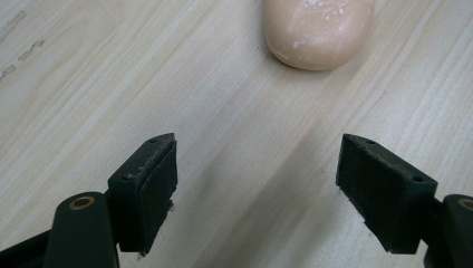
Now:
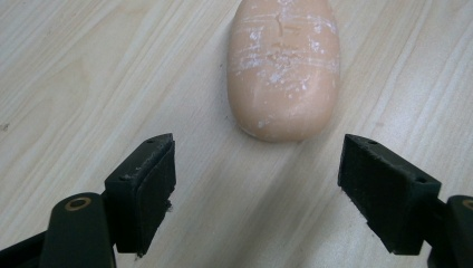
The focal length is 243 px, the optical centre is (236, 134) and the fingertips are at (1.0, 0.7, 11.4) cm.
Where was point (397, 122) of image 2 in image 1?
[422, 65]
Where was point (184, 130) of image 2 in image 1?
[216, 56]
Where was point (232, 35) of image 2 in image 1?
out of view
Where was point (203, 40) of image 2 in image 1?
out of view
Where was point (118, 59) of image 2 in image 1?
out of view
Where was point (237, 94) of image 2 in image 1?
[274, 17]
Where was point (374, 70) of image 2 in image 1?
[403, 16]
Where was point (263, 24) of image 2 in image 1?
out of view
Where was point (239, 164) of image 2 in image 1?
[266, 91]
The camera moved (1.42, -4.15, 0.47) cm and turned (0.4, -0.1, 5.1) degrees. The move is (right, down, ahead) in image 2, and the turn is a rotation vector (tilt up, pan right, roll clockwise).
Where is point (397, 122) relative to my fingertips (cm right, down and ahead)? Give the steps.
In image 1: (422, 65)
Lens distortion: small
With the camera's turn undone = (422, 65) rotated by (-0.4, 0.1, -5.1) degrees = (415, 50)
Shift in y = 50 − 122 = -72 px
Pixels from centre = 50 − 134 = -84 px
Depth = (focal length × move down − pixels from centre × move ahead) ÷ shift = (243 × (-4.15) − (-84) × 0.47) ÷ (-72) = (-1008.45 − (-39.48)) ÷ (-72) = -968.97 ÷ (-72) = 13.5 cm
Right of the camera = (x − centre x) × depth ÷ focal length = (397 − 236) × 13.5 ÷ 243 = 8.9 cm
Down from the camera = (y − centre y) × depth ÷ focal length = (122 − 134) × 13.5 ÷ 243 = -0.7 cm
Offset = (right, down, depth) − fingertips = (8.9, -0.7, 13.5) − (1.0, 0.7, 11.4) = (7.9, -1.4, 2.1) cm
Would the fingertips close on that exact spot? no
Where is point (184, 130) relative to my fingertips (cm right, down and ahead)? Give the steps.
In image 1: (216, 56)
Lens distortion: small
With the camera's turn undone = (216, 56) rotated by (-0.4, 0.1, -5.1) degrees = (210, 60)
Shift in y = 60 − 130 = -70 px
Pixels from centre = 60 − 134 = -74 px
Depth = (focal length × move down − pixels from centre × move ahead) ÷ shift = (243 × (-4.15) − (-74) × 0.47) ÷ (-70) = (-1008.45 − (-34.78)) ÷ (-70) = -973.67 ÷ (-70) = 13.9 cm
Right of the camera = (x − centre x) × depth ÷ focal length = (184 − 236) × 13.9 ÷ 243 = -3.0 cm
Down from the camera = (y − centre y) × depth ÷ focal length = (130 − 134) × 13.9 ÷ 243 = -0.2 cm
Offset = (right, down, depth) − fingertips = (-3.0, -0.2, 13.9) − (1.0, 0.7, 11.4) = (-4.0, -0.9, 2.5) cm
Would the fingertips close on that exact spot? no
